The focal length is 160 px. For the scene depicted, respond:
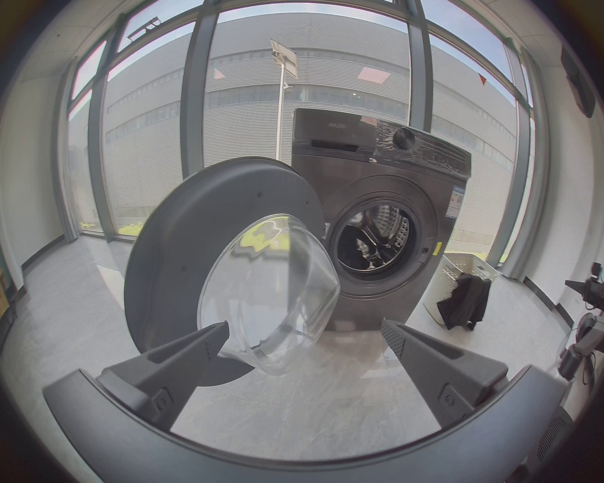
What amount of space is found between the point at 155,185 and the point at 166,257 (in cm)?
133.6

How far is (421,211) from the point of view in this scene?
444mm

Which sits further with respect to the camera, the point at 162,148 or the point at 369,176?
the point at 162,148

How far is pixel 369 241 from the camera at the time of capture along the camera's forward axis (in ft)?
2.637

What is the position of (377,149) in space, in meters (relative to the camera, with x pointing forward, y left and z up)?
(0.363, -0.194, 0.237)

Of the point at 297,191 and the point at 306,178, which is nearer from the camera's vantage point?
the point at 297,191

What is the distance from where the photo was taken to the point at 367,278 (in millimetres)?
590

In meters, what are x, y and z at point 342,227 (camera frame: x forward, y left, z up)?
(0.479, -0.120, 0.041)

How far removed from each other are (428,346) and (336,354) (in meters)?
0.715

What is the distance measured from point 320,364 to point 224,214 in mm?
680

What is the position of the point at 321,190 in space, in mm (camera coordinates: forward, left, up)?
(430, -54, 137)

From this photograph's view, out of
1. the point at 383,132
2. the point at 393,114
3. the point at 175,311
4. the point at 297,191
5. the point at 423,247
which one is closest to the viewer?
the point at 175,311

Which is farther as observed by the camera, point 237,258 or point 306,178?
point 306,178

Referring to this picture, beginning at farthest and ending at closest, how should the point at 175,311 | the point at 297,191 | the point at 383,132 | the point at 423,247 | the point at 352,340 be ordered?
the point at 352,340 > the point at 423,247 > the point at 383,132 > the point at 297,191 > the point at 175,311

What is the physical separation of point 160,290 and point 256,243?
0.134 meters

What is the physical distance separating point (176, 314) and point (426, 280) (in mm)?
770

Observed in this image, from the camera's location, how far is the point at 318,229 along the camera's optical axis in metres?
0.405

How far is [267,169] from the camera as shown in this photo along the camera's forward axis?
0.691 ft

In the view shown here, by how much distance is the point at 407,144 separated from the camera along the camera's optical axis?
13.75 inches

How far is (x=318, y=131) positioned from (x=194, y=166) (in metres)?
0.985

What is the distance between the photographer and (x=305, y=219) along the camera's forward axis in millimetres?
339

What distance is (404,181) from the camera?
1.329 ft

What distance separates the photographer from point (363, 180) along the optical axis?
0.414 meters
